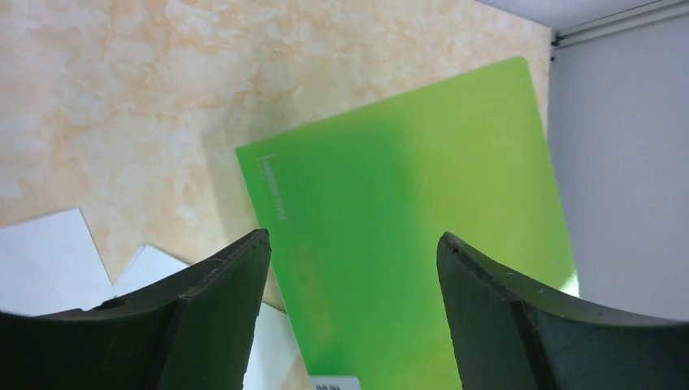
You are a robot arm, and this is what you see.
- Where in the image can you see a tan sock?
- I don't see any tan sock in this image.
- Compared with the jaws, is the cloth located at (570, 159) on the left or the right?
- I can't tell, because I don't see any cloth.
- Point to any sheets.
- (49, 259)
